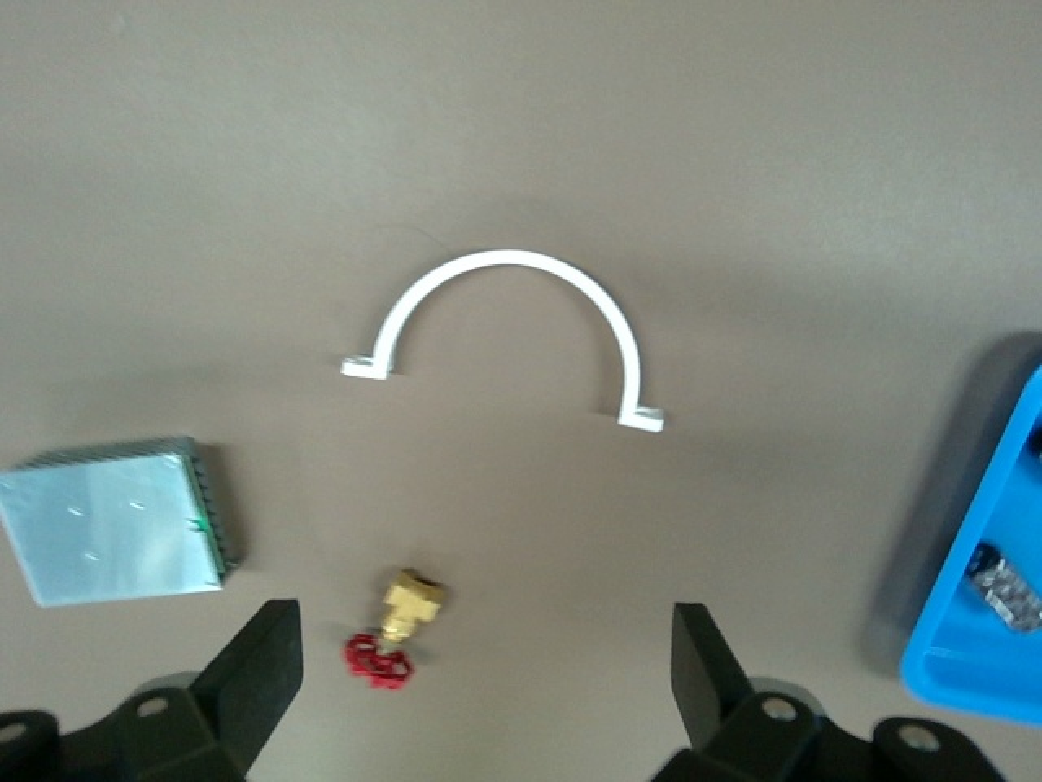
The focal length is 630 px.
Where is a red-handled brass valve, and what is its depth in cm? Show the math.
Pixel: (394, 632)
Edge pixels: (368, 677), (424, 580)
Apparent size = sqrt((424 - 368)**2 + (677 - 580)**2) = 112 px
Real size ~ 7.4 cm
Depth = focal length * real size / apparent size = 630 * 7.4 / 112 = 41.6 cm
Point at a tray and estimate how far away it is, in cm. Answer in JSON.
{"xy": [985, 533], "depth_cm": 42.7}
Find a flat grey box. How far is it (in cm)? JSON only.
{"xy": [114, 528], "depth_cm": 40.4}
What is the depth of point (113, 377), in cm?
41.4
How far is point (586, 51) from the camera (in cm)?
35.2
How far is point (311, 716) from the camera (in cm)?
48.9
